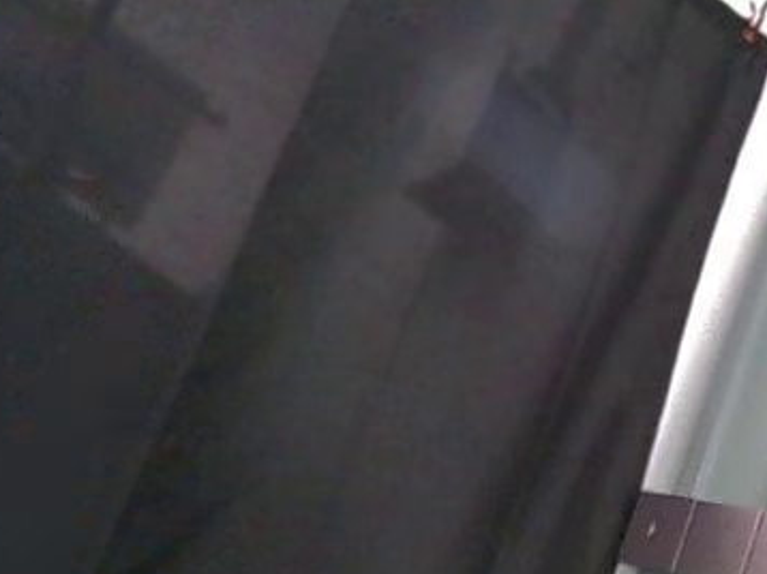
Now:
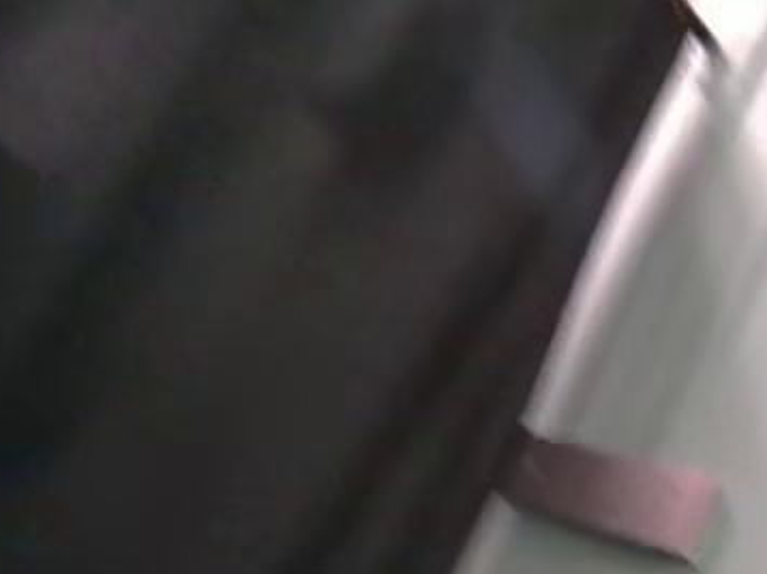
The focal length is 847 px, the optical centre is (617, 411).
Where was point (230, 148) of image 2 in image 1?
[321, 243]
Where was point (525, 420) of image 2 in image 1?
[638, 476]
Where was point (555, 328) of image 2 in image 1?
[660, 379]
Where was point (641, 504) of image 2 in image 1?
[760, 555]
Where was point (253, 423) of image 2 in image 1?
[365, 504]
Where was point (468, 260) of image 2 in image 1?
[563, 321]
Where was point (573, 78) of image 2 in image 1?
[652, 127]
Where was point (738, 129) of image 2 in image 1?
out of view
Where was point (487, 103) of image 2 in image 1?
[567, 165]
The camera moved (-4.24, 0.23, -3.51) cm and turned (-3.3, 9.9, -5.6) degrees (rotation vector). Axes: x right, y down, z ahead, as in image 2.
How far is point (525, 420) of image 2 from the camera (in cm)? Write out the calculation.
Same point in image 1: (638, 476)
Lens distortion: small
Without the rotation = (638, 476) rotated by (3.3, -9.9, 5.6) degrees = (487, 422)
Shift in x = 487 − 525 = -38 px
Pixels from centre = 487 − 617 = -130 px
Depth = (focal length × move right − pixels from centre × move ahead) / shift = (847 × (-4.24) − (-130) × (-3.51)) / (-38) = (-3591.28 − 456.3) / (-38) = -4047.58 / (-38) = 106.5 cm
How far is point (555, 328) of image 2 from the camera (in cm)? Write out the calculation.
Same point in image 1: (660, 379)
Lens distortion: small
Without the rotation = (660, 379) rotated by (3.3, -9.9, 5.6) degrees = (519, 327)
Shift in x = 519 − 555 = -36 px
Pixels from centre = 519 − 617 = -98 px
Depth = (focal length × move right − pixels from centre × move ahead) / shift = (847 × (-4.24) − (-98) × (-3.51)) / (-36) = (-3591.28 − 343.98) / (-36) = -3935.26 / (-36) = 109.3 cm
